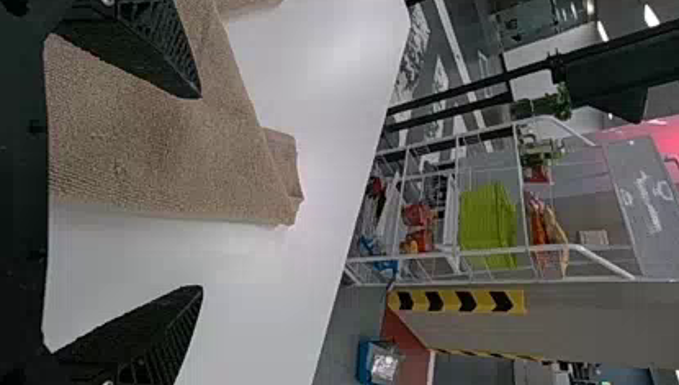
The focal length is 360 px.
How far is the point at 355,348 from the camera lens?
1.887 metres

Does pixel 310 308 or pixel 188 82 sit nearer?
pixel 188 82

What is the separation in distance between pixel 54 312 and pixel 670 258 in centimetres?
174.1

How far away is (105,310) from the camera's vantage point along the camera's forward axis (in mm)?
228

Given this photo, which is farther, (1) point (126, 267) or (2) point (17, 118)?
(1) point (126, 267)

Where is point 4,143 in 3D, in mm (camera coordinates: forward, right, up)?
(90, -84, 12)

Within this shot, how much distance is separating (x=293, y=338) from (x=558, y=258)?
134.9 cm

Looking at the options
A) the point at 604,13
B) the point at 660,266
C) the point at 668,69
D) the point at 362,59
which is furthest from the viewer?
the point at 604,13

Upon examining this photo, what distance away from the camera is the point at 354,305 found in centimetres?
192.9

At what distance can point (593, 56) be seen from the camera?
1.723m

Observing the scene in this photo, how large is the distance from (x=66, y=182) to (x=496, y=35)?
12106mm

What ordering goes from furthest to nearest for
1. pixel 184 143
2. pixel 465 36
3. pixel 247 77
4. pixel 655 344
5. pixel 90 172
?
pixel 465 36, pixel 655 344, pixel 247 77, pixel 184 143, pixel 90 172

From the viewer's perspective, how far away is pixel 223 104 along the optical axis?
1.002 ft

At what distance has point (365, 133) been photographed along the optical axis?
0.573 metres

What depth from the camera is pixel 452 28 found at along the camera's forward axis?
552.4cm

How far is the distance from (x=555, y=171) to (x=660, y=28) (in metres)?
0.818

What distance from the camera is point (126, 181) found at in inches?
9.66

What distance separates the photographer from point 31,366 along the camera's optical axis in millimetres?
92

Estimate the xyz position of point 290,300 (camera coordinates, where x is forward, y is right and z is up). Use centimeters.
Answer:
(37.1, -5.1, -11.3)

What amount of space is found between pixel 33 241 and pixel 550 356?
2.773 m

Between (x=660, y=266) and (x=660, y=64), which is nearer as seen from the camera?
(x=660, y=266)

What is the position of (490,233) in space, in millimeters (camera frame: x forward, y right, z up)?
(1414, 605, -165)

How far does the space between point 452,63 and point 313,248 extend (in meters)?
5.322
